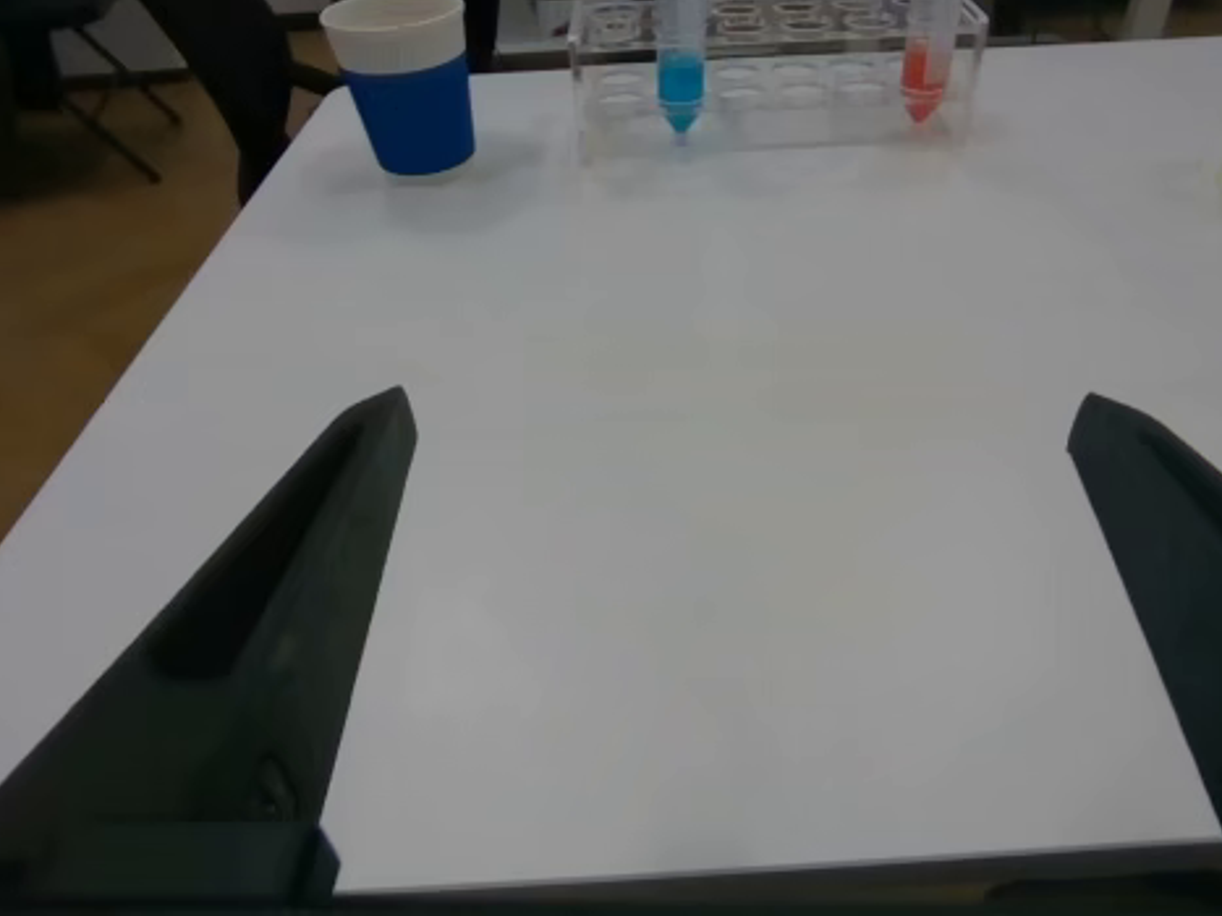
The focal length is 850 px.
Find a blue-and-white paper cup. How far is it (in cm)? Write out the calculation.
Location: (433, 132)
Edge pixels: (348, 86), (466, 78)
Size in the image = √((466 − 348)² + (86 − 78)²) = 118 px
Real size ≈ 6.5 cm
Distance from the camera = focal length × real size / size in the image = 850 × 6.5 / 118 = 46.8 cm
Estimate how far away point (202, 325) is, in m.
0.406
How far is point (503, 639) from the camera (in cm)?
26.9
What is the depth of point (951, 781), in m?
0.229
